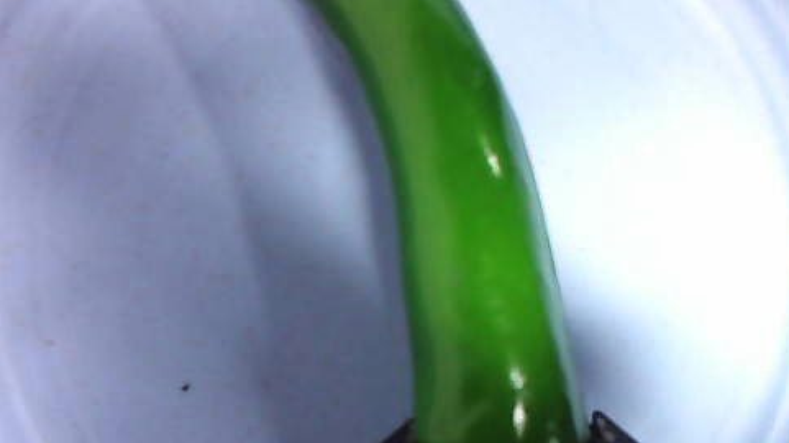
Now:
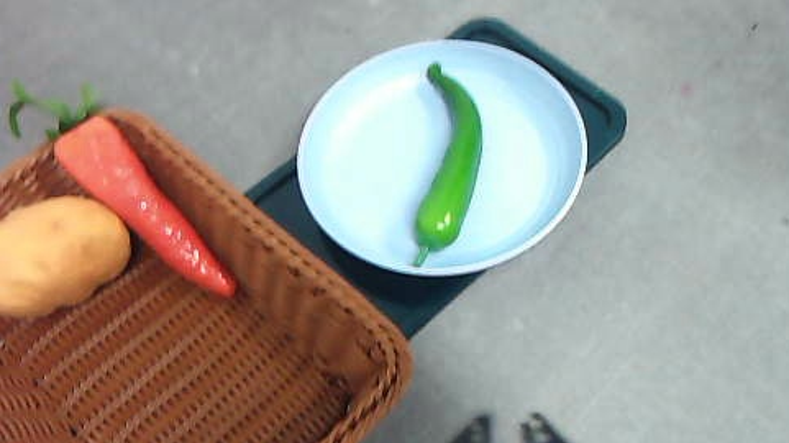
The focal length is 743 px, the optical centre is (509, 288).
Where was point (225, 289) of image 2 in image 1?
out of view
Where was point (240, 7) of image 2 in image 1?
out of view
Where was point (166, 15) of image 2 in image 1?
out of view
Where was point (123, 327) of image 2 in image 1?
out of view
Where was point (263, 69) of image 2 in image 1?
out of view
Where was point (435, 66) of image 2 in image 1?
out of view
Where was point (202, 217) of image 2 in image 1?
out of view
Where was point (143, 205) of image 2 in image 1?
out of view
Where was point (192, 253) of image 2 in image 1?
out of view
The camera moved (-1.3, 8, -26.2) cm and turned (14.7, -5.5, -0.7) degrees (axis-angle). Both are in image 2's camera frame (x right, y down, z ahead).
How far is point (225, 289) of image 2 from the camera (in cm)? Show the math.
In image 1: out of view, so can't triangulate
Depth by eye ~ 47.3 cm
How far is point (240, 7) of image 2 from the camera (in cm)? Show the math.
In image 1: out of view, so can't triangulate
Depth by eye ~ 62.1 cm
